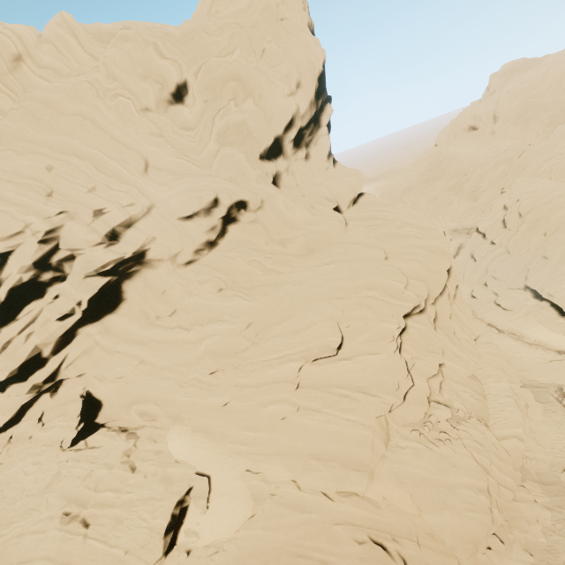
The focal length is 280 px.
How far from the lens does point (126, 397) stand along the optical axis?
20141 millimetres

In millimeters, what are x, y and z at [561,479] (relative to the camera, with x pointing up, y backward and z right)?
(-13925, -19938, 19719)

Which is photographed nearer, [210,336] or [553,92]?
[210,336]

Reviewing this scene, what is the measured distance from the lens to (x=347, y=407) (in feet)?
57.9

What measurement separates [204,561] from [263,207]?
74.4ft

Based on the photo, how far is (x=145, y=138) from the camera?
24.4 metres

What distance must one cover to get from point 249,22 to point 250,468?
34.3 metres

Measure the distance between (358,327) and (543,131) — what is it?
79080mm

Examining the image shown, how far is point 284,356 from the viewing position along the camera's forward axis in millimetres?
19281

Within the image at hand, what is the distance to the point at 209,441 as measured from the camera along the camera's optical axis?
58.9ft

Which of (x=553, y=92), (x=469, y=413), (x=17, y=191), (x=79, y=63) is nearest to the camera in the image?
(x=17, y=191)

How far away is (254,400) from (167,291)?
10851 mm

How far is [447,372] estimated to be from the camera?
23.0 m

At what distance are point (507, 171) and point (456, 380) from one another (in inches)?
2432

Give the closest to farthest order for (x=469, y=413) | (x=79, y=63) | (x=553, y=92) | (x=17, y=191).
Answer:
(x=17, y=191) < (x=469, y=413) < (x=79, y=63) < (x=553, y=92)

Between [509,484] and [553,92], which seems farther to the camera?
[553,92]

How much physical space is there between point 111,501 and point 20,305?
13.5m

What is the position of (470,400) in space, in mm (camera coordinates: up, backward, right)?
(-9139, -21906, 14547)

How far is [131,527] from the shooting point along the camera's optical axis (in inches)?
563

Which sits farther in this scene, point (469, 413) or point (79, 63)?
point (79, 63)

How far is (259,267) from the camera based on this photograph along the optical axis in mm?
23328

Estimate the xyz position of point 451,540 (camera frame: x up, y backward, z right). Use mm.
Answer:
(-13197, -14438, 8640)

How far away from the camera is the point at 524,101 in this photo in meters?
67.4
